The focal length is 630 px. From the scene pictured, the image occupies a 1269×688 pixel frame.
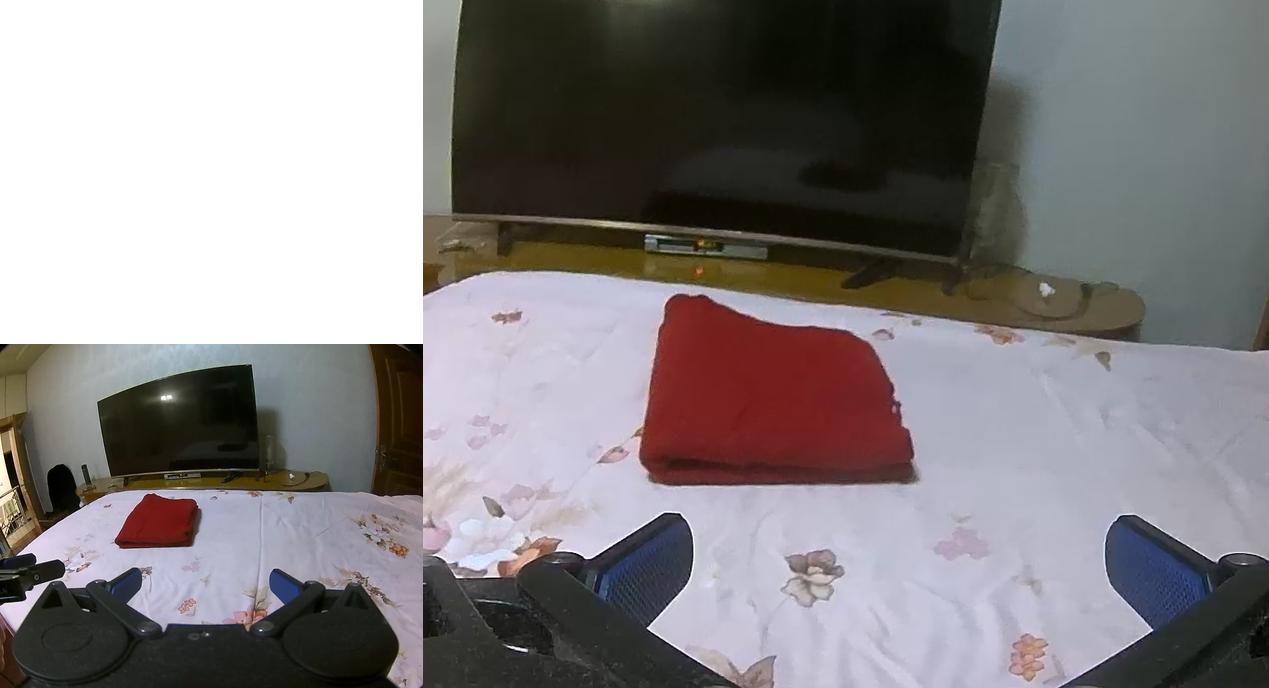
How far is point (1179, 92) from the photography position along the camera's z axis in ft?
4.457

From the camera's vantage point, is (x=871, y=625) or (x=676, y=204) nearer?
(x=871, y=625)

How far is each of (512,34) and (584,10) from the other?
0.592ft

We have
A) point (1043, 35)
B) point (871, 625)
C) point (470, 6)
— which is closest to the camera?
point (871, 625)

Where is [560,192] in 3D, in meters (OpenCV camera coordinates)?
(-0.639, -0.335, 1.268)

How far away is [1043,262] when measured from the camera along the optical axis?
1.585 metres

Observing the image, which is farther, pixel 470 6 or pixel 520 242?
pixel 520 242

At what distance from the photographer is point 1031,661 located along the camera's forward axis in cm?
36.9

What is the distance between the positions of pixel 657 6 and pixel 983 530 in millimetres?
1138

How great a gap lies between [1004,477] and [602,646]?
53.3 cm

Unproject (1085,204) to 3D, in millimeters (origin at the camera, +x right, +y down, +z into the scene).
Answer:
(612, -362, 1511)

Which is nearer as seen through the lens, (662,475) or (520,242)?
(662,475)

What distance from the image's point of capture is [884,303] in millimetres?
1212

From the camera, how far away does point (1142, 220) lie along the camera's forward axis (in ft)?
4.985

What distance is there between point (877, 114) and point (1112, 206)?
715 millimetres

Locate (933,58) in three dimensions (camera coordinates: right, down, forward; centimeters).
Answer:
(16.2, -55.8, 113.6)

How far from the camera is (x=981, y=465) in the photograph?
1.897 feet

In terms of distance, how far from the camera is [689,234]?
1.315 metres

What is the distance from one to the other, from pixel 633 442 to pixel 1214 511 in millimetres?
584

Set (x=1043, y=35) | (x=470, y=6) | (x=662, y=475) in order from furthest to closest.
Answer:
(x=1043, y=35) > (x=470, y=6) > (x=662, y=475)

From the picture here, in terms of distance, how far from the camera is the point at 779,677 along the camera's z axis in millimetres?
343

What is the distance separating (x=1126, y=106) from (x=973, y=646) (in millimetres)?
1426

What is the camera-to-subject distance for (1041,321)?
121.9cm
